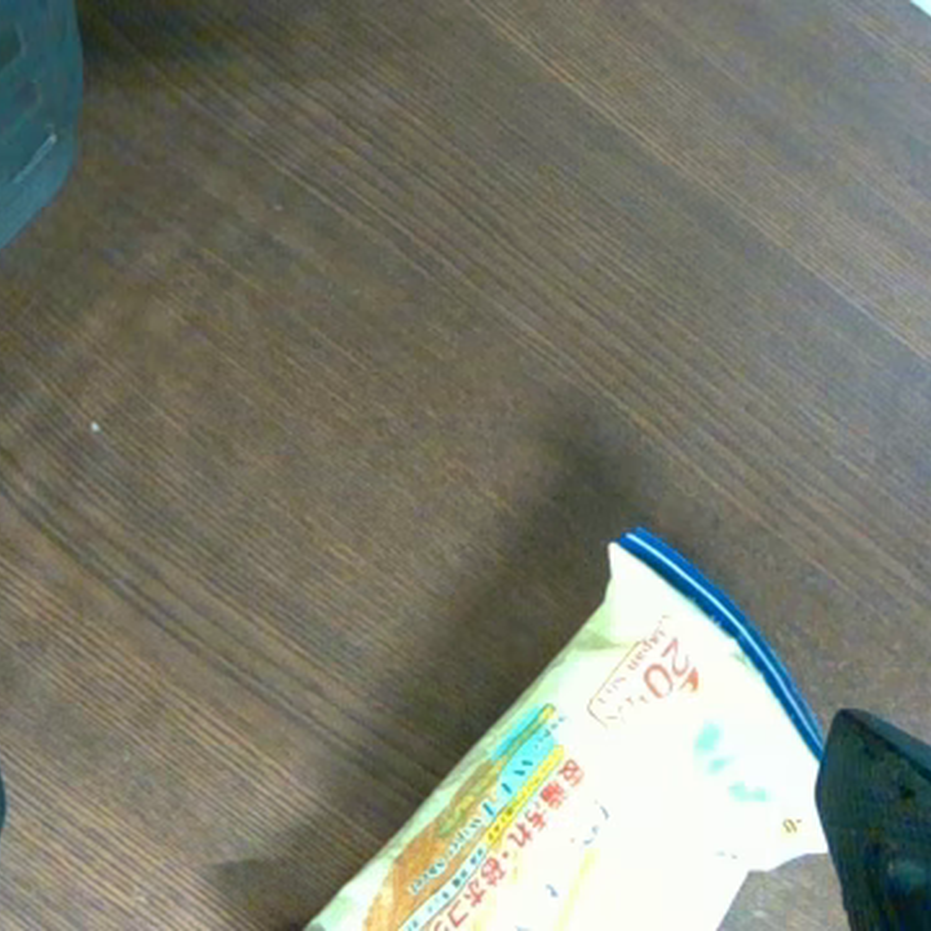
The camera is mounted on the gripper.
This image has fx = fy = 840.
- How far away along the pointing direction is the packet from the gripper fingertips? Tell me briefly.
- Roughly 12.0 centimeters.
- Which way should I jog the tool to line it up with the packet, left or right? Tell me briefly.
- Right, as far as I can tell.
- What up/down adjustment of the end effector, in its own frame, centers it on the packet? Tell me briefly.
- A correction of 13.8 centimeters down.
